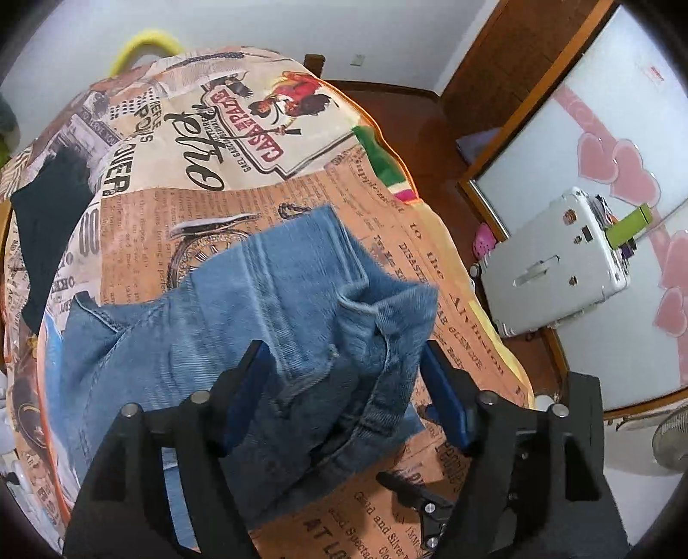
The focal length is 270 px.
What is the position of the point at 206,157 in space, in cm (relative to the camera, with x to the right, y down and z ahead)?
(-21.4, -18.4, 33.7)

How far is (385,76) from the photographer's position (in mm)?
1526

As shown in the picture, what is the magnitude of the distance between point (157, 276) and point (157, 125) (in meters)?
0.357

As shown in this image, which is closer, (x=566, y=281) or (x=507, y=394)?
(x=507, y=394)

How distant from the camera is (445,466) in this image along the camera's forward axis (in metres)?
0.195

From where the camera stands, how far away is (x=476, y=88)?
1429mm

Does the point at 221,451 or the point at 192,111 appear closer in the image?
the point at 221,451

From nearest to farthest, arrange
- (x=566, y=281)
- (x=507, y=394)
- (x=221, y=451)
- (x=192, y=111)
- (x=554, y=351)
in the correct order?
(x=221, y=451)
(x=507, y=394)
(x=192, y=111)
(x=566, y=281)
(x=554, y=351)

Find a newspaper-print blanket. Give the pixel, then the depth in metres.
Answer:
(215, 172), 0.338 metres

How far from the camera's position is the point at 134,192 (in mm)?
245

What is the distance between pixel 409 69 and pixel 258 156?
1890mm

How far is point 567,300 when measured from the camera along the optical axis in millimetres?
612

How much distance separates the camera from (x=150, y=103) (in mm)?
349

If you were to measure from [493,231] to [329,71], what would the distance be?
4.558 feet

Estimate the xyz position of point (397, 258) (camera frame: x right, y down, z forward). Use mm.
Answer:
(62, -23, 312)

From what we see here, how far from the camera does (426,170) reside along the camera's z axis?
1.318m

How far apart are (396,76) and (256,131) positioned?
1795 millimetres

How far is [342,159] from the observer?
39.7 cm

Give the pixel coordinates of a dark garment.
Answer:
(48, 224)

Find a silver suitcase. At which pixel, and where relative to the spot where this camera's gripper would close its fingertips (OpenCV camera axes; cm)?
[555, 262], offset (67.3, -8.2, 51.9)
